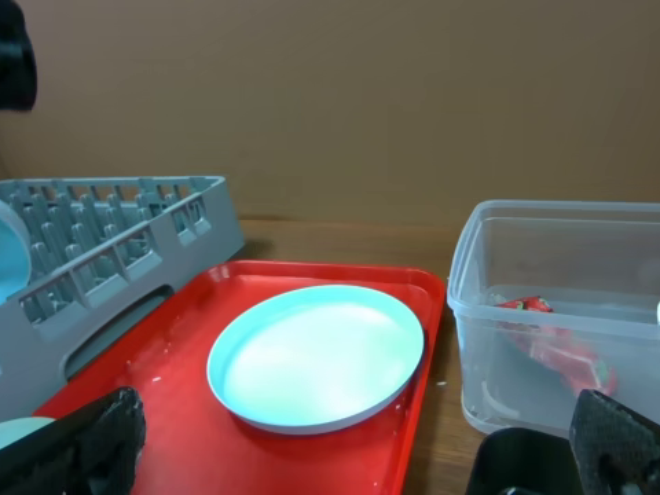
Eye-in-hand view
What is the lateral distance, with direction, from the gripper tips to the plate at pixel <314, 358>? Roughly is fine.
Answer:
Approximately 0.04 m to the left.
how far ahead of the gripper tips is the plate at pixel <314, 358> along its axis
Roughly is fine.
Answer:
Looks like 0.25 m.
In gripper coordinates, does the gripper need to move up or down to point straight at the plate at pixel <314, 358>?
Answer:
Move down.
